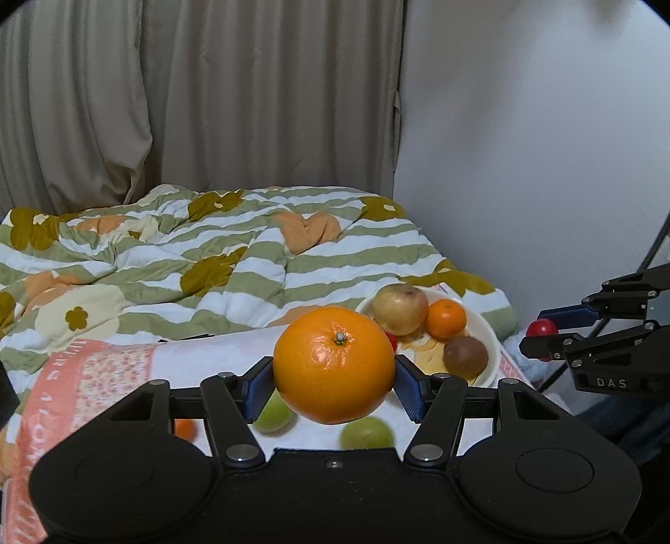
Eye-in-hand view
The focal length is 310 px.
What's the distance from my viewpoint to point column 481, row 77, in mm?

Depth: 756 mm.

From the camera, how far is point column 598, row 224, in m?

Estimated at 0.541 m.

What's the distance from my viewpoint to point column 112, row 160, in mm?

Estimated at 951 mm.

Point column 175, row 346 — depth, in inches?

I'd say 14.8 in.

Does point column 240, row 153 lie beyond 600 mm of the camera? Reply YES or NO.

YES.

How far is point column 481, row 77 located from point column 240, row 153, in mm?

About 1045 mm apart.

